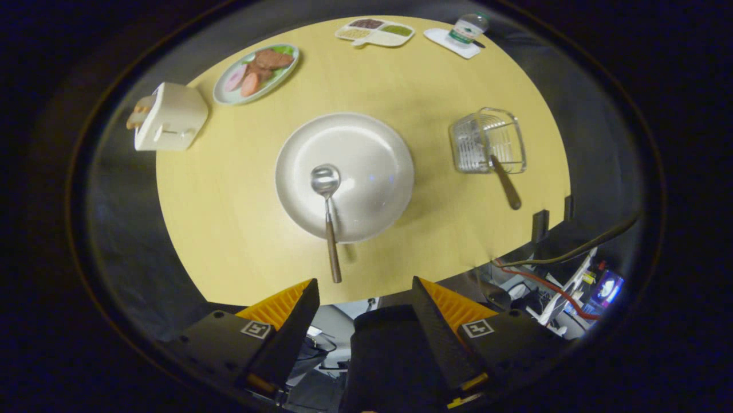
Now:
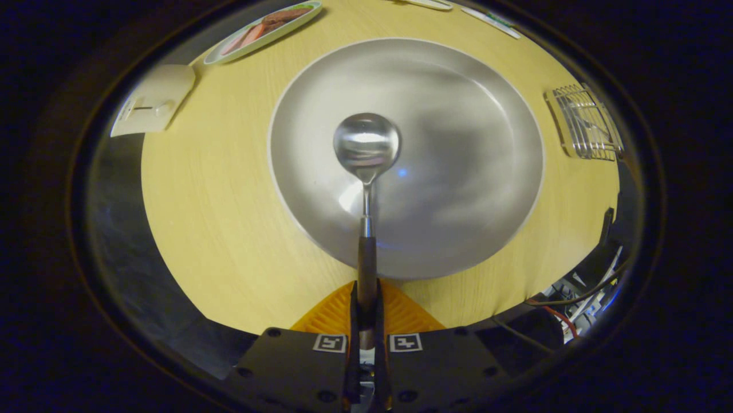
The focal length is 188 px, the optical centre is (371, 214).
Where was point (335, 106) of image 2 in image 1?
[310, 158]
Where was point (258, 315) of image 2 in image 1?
[256, 283]
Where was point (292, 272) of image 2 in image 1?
[283, 247]
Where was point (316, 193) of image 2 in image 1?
[297, 204]
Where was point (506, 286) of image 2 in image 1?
[413, 260]
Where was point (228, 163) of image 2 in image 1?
[247, 185]
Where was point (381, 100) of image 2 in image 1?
[327, 157]
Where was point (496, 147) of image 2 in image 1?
[387, 178]
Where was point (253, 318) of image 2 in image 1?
[252, 287]
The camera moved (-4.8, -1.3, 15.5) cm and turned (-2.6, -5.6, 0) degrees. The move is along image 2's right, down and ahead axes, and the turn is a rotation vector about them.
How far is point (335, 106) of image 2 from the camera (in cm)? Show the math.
Match in image 1: (310, 158)
Lens distortion: too large to triangulate
Depth by eye ≈ 12.2 cm
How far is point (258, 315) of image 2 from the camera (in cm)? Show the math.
Match in image 1: (256, 283)
Lens distortion: too large to triangulate
Depth by eye ≈ 20.0 cm
